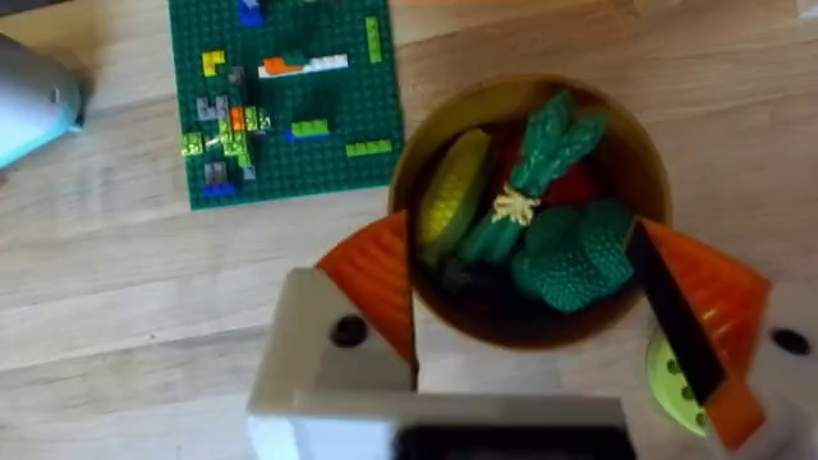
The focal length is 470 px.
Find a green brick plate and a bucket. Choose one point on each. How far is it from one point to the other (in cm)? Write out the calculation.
Green brick plate: at (288, 96), depth ≈ 35.3 cm
Bucket: at (639, 153), depth ≈ 24.3 cm
Difference across the image ≈ 22.0 cm
Depth difference = 35.3 - 24.3 = 11.0 cm
Straight-line distance = sqrt(difference across the image^2 + depth difference^2) = sqrt(22.0^2 + 11.0^2) = 24.6 cm
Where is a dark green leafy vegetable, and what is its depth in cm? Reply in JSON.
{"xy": [552, 138], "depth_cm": 23.7}
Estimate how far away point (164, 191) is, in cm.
36.1
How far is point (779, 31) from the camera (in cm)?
33.1
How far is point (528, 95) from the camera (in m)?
0.260
